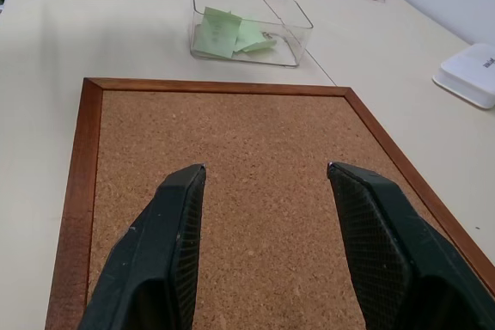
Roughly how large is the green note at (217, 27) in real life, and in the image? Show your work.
Actual size ≈ 5.4 cm
Opposite edges: (211, 54), (222, 11)
Size in the image = √((222 - 211)² + (54 - 11)²) = 44 px
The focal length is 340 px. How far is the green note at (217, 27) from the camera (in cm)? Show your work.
Depth = focal length · actual size / size in the image = 340 · 5.4 / 44 = 41.7 cm
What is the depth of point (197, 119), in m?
0.304
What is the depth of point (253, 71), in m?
0.406
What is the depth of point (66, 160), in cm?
24.7
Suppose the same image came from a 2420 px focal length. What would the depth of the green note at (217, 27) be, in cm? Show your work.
Depth = focal length · actual size / size in the image = 2420 · 5.4 / 44 = 297.0 cm
